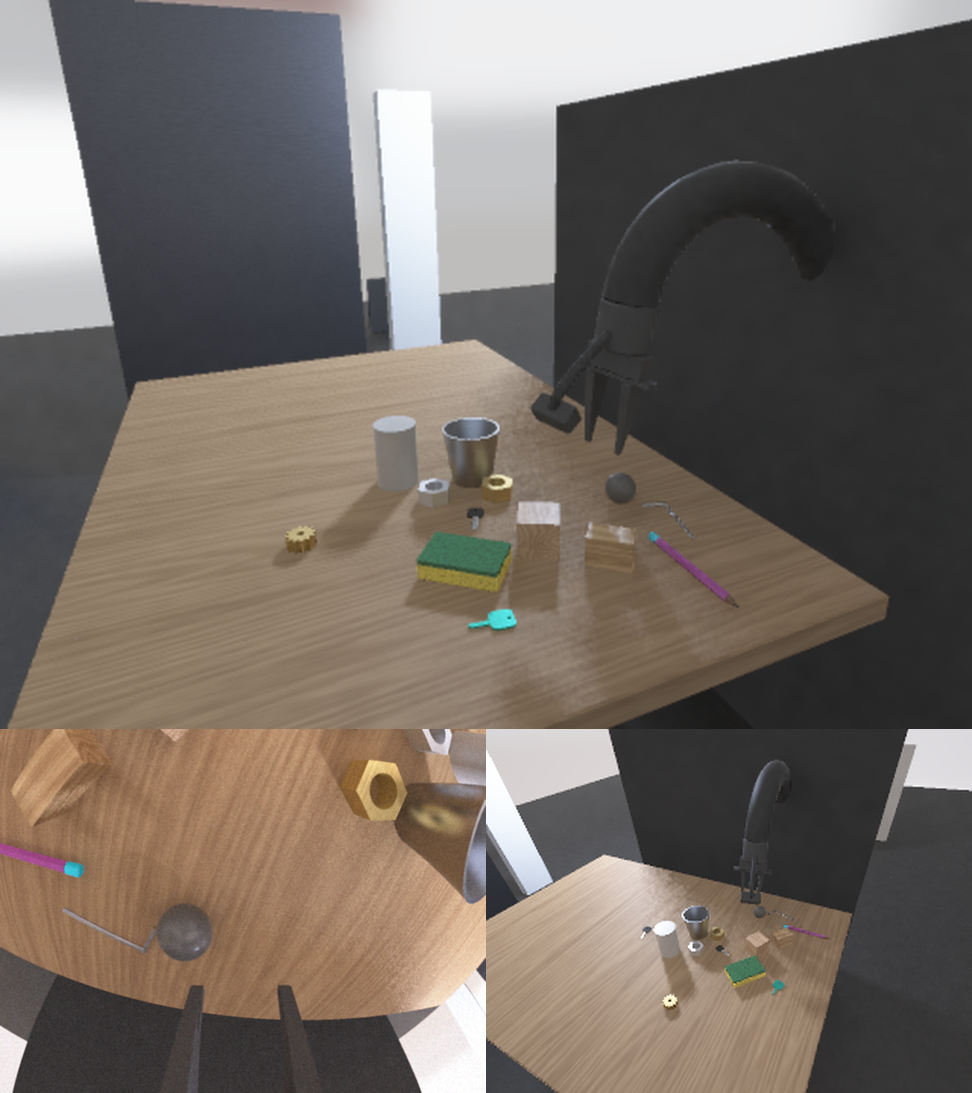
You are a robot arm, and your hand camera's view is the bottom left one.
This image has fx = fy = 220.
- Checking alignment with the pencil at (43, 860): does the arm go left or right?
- left
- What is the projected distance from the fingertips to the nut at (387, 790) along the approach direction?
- ~75 mm
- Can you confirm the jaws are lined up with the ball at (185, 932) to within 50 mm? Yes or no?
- yes
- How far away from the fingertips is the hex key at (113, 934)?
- ~120 mm
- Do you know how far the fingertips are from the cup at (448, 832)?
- ~148 mm
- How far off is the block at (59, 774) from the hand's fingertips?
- ~149 mm
